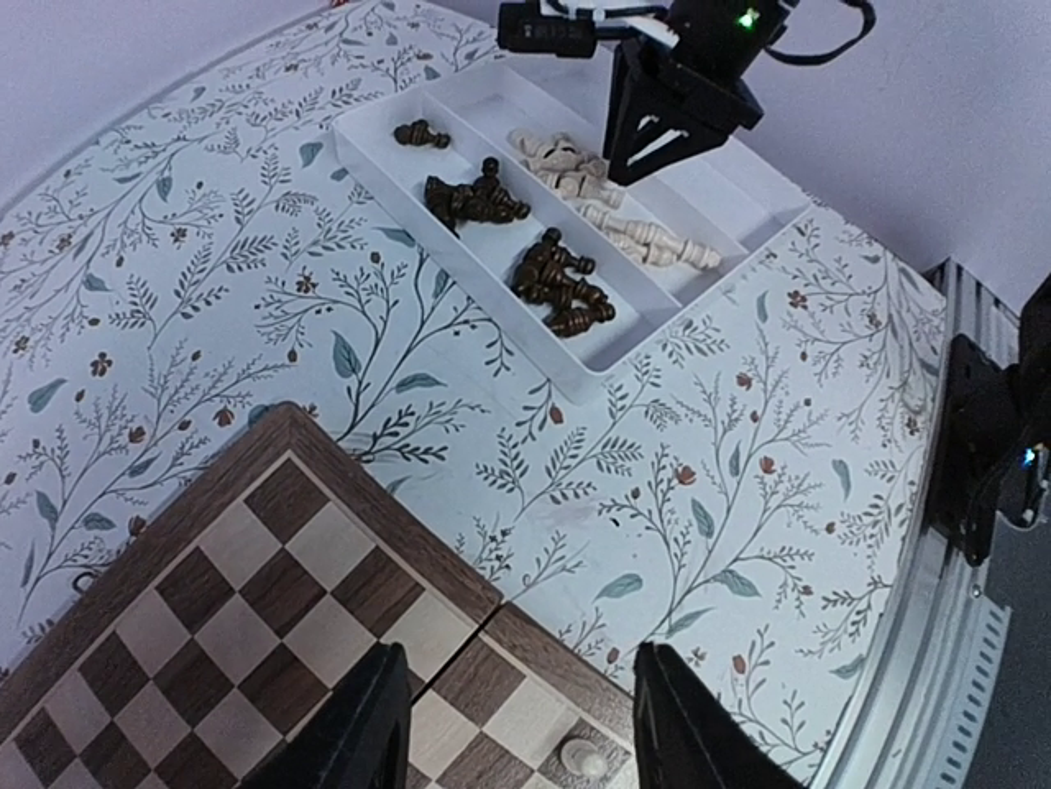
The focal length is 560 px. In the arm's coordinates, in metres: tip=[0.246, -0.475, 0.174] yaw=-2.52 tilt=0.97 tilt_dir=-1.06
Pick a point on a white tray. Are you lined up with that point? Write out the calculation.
White tray: pixel (490, 99)
Spot straight below the gripper: (471, 672)
Gap right in the picture ~ -0.003 m
Gap up in the picture ~ 0.423 m
Picture right, in the arm's axes = (cos(yaw), sin(yaw)) = (cos(-2.52), sin(-2.52)) = (-0.813, -0.582)
Picture up, in the arm's axes = (-sin(yaw), cos(yaw)) = (0.582, -0.813)
Move = gap right * picture right + gap up * picture up = -0.003 * (-0.813, -0.582) + 0.423 * (0.582, -0.813) = (0.249, -0.342) m
Goal = tip + move = (0.246, -0.475) + (0.249, -0.342) = (0.495, -0.817) m
Length of the move = sqrt(0.249**2 + (-0.342)**2) = 0.423 m
Lined up (within 0.02 m)? 0.423 >= 0.02, so no
